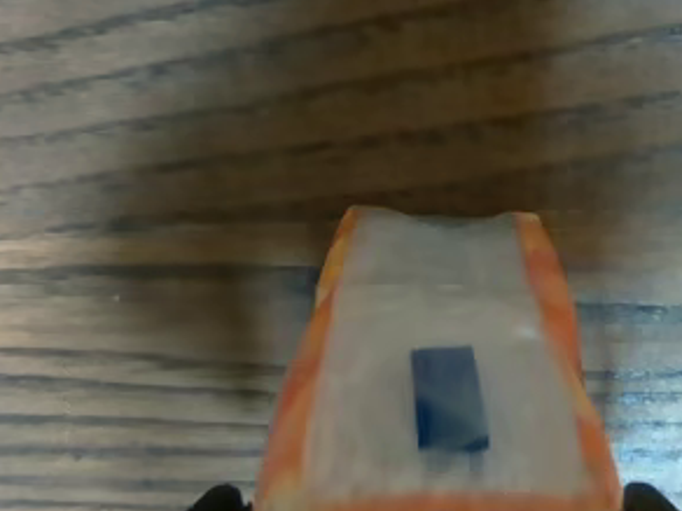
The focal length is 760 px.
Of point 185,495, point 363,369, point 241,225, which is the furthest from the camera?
point 185,495

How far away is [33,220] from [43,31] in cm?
2.5

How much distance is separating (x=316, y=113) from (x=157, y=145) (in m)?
0.021

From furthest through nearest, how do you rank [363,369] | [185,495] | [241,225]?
1. [185,495]
2. [241,225]
3. [363,369]

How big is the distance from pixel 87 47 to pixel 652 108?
0.067 metres

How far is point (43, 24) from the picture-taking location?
9.3 centimetres

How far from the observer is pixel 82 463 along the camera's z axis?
121 millimetres

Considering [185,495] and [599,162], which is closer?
[599,162]

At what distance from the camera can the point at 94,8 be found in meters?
0.091

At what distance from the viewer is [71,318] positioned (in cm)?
11.0

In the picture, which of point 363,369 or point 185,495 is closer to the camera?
point 363,369

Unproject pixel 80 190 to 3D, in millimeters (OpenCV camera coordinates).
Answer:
(-33, -8, 101)

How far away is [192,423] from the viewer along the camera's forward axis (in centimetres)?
11.4

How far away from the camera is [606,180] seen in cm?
8.9

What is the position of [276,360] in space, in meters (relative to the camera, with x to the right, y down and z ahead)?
(-0.009, 0.015, 0.107)

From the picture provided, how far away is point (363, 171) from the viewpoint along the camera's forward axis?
3.68 inches

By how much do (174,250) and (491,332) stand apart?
0.152ft

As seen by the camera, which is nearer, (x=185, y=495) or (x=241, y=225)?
(x=241, y=225)

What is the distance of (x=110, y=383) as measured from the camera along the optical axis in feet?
0.372

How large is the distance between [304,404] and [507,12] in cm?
4.8

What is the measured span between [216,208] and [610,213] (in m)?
0.049

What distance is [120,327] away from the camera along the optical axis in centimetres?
10.9

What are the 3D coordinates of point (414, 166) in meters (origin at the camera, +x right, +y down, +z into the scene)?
(0.009, -0.011, 0.092)
